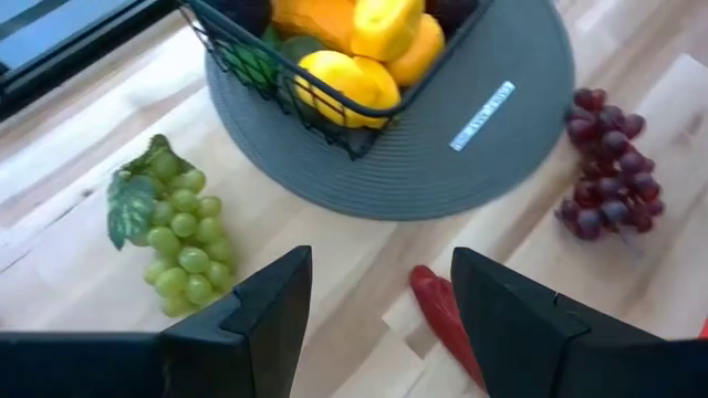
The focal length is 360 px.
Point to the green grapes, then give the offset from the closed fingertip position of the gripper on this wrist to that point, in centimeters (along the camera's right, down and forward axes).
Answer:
(181, 231), offset (-13.2, 0.1, 13.9)

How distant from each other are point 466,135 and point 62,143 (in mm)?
366

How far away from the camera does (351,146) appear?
12.77 inches

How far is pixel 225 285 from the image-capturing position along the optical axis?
0.257 meters

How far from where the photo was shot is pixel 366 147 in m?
0.325

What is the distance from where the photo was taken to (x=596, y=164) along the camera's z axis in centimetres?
30.5

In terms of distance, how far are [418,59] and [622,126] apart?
0.587 ft

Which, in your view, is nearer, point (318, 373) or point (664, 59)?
point (318, 373)

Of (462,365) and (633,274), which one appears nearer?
(462,365)

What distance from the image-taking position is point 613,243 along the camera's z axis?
307 mm

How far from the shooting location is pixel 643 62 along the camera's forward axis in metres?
0.371

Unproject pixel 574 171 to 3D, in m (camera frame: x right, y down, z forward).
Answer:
(0.201, -0.028, 0.327)

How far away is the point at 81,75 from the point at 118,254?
185 mm

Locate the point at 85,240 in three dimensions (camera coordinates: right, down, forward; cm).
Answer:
(-22.2, 3.1, 29.1)

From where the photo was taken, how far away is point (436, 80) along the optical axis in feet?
1.154

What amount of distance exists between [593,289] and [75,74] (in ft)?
1.660

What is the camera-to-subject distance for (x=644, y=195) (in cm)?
27.6

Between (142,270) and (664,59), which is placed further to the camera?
(664,59)
